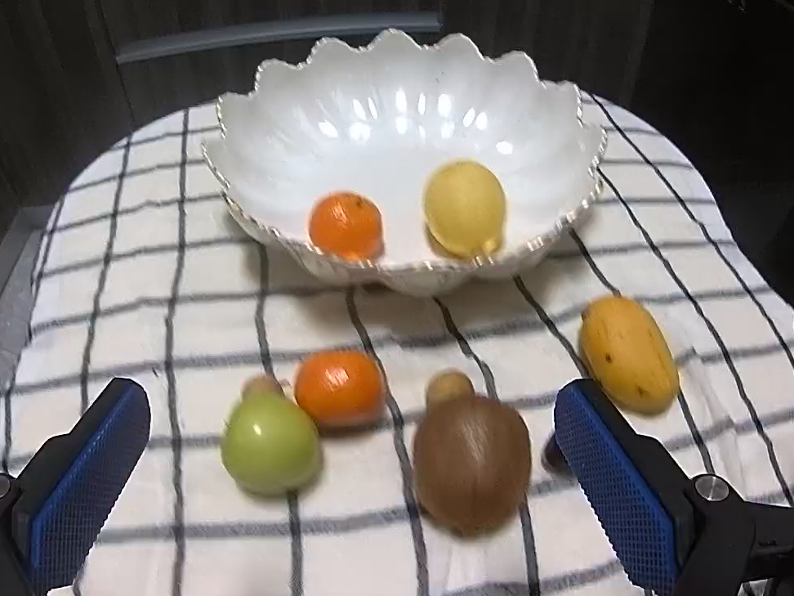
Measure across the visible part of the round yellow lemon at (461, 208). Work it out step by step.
Physical span ≈ 5.2 cm
Opposite edges: (423, 208), (505, 208)
Span in the image = 505 − 423 = 82 px
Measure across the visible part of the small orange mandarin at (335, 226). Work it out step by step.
Physical span ≈ 4.5 cm
Opposite edges: (309, 226), (381, 226)
Span in the image = 381 − 309 = 72 px
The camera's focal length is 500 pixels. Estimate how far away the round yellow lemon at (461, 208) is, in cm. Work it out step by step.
Depth = focal length × physical span ÷ span in the image = 500 × 5.2 ÷ 82 = 31.7 cm
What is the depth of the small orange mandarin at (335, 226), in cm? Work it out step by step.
Depth = focal length × physical span ÷ span in the image = 500 × 4.5 ÷ 72 = 31.2 cm
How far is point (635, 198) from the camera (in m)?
0.373
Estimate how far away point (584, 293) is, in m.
0.311
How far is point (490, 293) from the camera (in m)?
0.316
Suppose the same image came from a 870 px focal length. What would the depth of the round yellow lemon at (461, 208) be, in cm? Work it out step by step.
Depth = focal length × physical span ÷ span in the image = 870 × 5.2 ÷ 82 = 55.2 cm
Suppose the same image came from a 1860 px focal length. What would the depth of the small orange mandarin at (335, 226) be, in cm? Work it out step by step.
Depth = focal length × physical span ÷ span in the image = 1860 × 4.5 ÷ 72 = 116.2 cm
